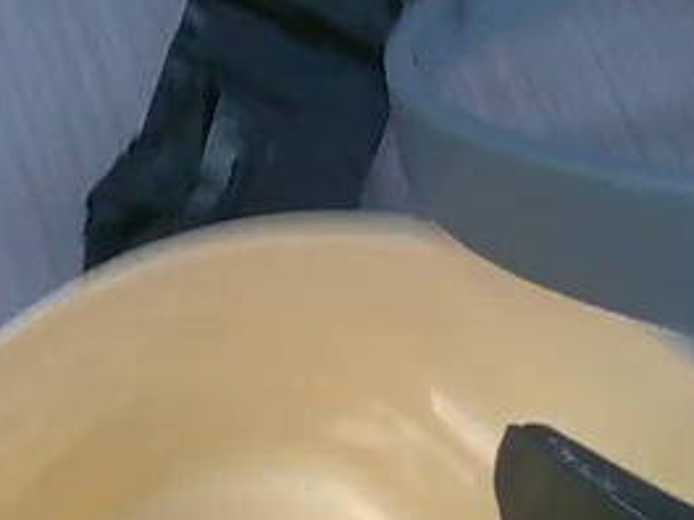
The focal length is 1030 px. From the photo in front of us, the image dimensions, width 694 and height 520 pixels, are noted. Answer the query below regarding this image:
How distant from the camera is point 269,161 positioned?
0.395 meters

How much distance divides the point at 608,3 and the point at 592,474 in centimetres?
48.2

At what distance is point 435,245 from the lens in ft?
0.779

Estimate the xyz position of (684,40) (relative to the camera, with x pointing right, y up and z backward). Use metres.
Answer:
(0.173, 0.113, -0.562)

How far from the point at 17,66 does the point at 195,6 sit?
0.093 meters

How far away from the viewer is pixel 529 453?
0.452ft

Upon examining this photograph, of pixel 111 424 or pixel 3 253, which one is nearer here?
pixel 111 424

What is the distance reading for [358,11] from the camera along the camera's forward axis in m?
0.491

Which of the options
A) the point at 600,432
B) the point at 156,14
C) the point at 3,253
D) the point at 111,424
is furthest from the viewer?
the point at 156,14

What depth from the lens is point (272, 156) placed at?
0.396 m

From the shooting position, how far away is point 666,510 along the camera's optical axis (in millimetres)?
109

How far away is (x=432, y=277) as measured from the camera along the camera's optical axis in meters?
0.248

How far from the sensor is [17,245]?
0.466 meters

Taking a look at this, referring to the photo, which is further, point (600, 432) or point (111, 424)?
point (111, 424)

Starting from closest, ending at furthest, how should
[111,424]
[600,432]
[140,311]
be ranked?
[140,311] → [600,432] → [111,424]

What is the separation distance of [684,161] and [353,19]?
0.184 metres

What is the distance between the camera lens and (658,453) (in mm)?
253

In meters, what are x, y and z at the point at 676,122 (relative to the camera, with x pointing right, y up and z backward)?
(0.165, 0.069, -0.546)

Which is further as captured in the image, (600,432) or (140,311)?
(600,432)

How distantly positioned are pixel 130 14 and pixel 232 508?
250 millimetres

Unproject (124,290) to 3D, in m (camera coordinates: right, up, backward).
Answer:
(-0.050, -0.007, -0.228)

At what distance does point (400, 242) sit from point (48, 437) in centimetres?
10.8
